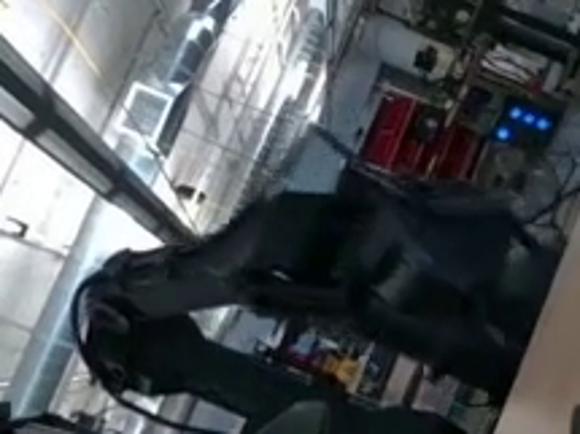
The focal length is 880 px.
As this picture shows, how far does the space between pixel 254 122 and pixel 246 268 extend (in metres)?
4.542

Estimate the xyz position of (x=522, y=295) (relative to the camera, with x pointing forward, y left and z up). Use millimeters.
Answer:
(525, -143, -48)

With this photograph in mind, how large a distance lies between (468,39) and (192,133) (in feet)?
5.395

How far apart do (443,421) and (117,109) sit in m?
4.415

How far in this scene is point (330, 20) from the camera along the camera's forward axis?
5.087 meters

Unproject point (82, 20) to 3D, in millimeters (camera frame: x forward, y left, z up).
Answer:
(4404, 977, 932)

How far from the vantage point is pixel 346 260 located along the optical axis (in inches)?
21.09

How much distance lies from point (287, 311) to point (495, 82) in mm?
4773

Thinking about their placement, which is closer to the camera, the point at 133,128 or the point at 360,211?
the point at 360,211

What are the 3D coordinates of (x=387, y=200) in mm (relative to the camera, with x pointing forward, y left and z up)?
(516, -58, 9)

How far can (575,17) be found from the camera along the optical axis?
16.544ft

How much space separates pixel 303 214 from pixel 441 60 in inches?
183.71

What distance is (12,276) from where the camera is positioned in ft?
14.437

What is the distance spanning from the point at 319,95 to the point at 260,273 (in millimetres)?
4621

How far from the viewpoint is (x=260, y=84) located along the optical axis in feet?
16.670

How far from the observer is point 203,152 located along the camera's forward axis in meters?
5.031

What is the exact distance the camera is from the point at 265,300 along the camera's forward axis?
0.550 meters

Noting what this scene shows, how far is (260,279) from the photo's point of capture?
551 mm

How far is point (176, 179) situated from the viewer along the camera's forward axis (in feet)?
16.469
